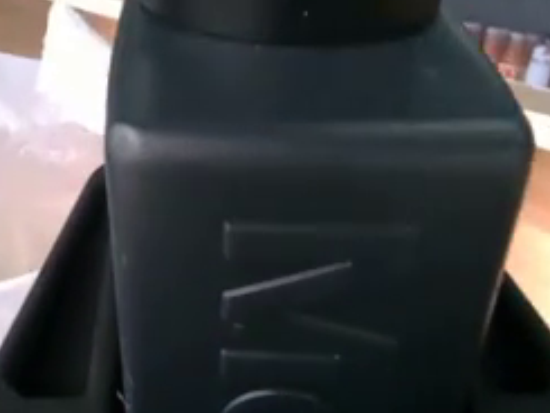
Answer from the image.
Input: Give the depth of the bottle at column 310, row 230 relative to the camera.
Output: approximately 0.064 m
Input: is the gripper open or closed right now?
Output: it's open, with its two black jaws apart on either side of the picture.
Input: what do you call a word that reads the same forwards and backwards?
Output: a palindrome
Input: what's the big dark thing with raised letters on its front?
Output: a black bottle
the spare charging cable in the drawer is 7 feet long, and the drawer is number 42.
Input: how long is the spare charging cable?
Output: the spare charging cable is 7 feet long.
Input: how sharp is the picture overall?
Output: it's pretty soft and low-res, and the background is blurry.
